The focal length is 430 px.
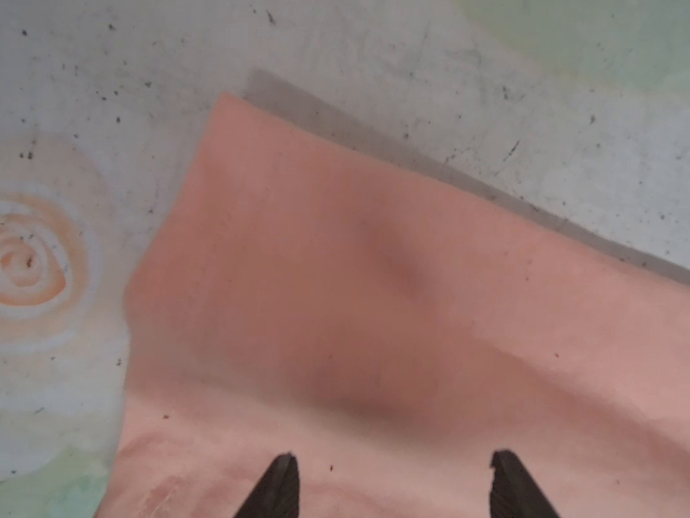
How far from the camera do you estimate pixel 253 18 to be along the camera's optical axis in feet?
0.415

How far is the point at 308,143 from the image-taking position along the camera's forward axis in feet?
0.424

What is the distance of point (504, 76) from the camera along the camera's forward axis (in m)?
0.124

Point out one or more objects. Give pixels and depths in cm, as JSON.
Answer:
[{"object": "cloth", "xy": [463, 331], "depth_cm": 13.3}]

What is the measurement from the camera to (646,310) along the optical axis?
128mm

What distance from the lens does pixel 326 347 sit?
0.136m

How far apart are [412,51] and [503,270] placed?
0.068 meters

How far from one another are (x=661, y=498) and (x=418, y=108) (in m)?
0.141

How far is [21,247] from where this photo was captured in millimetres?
138

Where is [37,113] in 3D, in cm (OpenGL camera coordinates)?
(-8.6, 3.9, -13.4)

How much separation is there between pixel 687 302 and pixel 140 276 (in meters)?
0.169

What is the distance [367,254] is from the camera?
0.433 feet

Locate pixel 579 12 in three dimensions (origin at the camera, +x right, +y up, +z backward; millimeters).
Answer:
(71, 70, -120)

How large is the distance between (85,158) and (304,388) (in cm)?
8.9

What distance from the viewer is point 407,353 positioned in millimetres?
135
